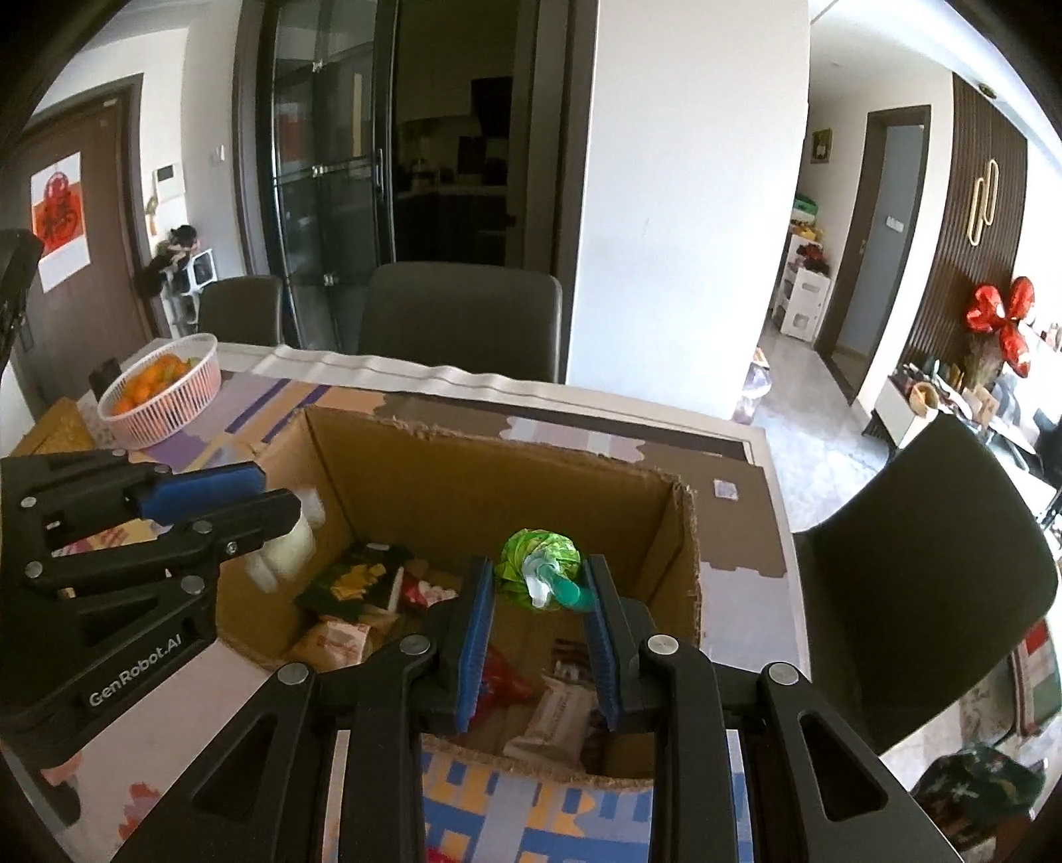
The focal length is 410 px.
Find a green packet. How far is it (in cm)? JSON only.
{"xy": [359, 579], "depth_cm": 25.4}
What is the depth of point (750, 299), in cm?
103.3
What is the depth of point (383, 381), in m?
0.54
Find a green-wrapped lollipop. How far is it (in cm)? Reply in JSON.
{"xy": [536, 570], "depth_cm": 10.2}
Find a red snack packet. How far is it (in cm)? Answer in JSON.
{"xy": [503, 687], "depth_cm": 22.9}
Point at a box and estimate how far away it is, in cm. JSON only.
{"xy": [448, 496], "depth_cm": 24.2}
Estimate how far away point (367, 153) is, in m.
1.10
